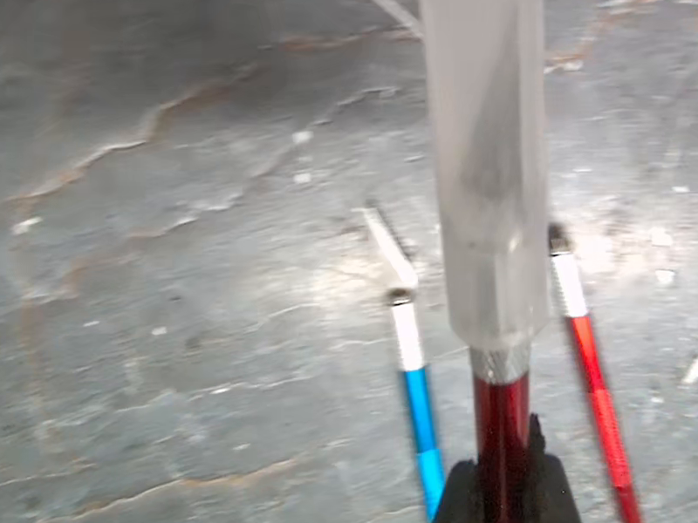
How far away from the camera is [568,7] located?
0.126 metres

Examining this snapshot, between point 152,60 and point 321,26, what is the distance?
3.6 cm

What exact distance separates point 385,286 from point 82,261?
0.069m

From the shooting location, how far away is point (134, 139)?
14.4 cm

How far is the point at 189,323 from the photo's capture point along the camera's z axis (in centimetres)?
16.6

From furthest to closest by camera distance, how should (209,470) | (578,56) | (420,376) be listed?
1. (209,470)
2. (420,376)
3. (578,56)

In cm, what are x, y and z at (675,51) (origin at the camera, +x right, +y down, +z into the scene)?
(8.2, -4.9, 12.9)

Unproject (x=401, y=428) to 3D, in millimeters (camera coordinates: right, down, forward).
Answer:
(17, 45, 182)

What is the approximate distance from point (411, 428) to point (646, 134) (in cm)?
10.4

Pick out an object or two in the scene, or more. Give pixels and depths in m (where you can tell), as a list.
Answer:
- thin metallic red carving knife (500, 402): 0.078 m
- translucent greyish plastic cap (488, 139)

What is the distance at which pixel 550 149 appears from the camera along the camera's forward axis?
5.59 inches

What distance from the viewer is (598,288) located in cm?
16.0

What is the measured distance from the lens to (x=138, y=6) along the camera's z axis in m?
0.132

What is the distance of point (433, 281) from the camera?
0.524 feet

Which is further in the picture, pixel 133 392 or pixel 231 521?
pixel 231 521

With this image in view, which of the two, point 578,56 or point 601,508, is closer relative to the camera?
point 578,56

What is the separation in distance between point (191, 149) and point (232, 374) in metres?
0.058

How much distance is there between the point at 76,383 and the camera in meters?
0.174
